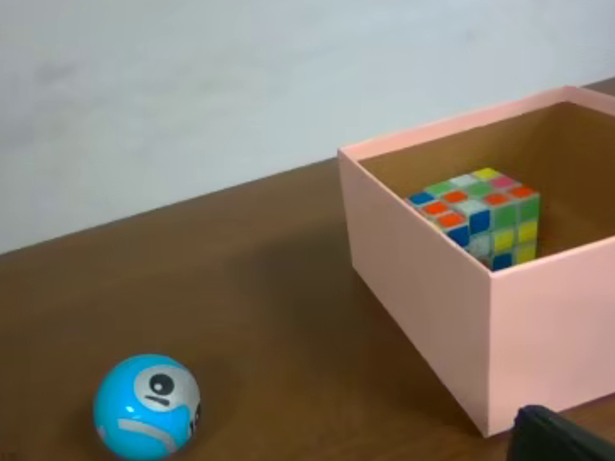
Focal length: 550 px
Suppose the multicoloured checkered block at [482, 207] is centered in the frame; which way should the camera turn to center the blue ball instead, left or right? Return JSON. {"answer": "left"}
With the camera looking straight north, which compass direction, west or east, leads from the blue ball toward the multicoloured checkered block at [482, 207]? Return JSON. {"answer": "east"}
